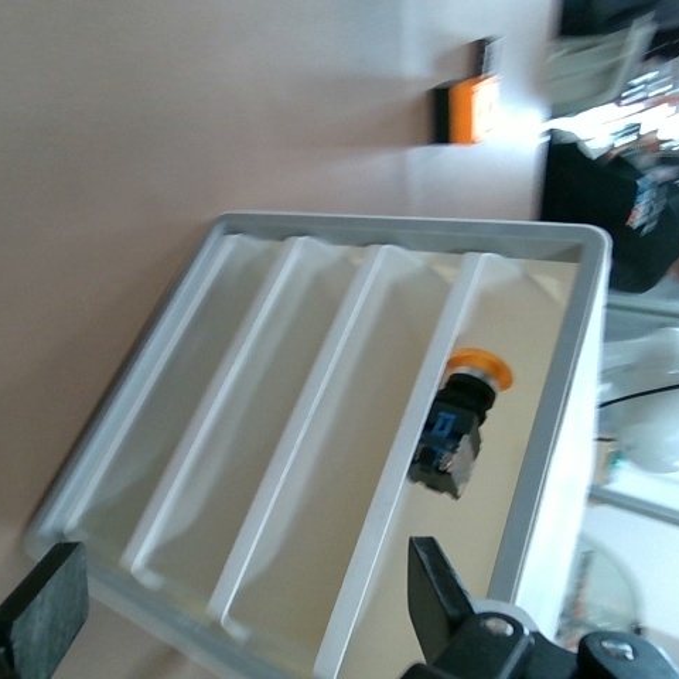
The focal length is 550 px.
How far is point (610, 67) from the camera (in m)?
1.546
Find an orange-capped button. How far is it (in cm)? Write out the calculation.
Location: (461, 425)
Opposite edges: (428, 489), (488, 353)
Span in pixels = sqrt((488 - 428)**2 + (489 - 353)**2) = 149 px
True span ~ 8.4 cm
Depth = focal length * true span / span in pixels = 550 * 8.4 / 149 = 31.0 cm
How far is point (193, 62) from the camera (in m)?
0.400
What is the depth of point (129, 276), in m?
0.392
